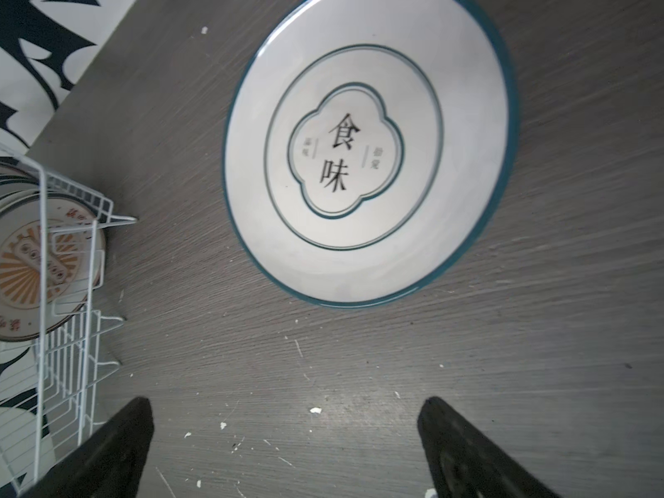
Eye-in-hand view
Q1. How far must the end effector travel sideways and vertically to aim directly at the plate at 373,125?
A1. 0.057 meters right, then 0.074 meters up

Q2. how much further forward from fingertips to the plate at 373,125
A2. 0.155 meters

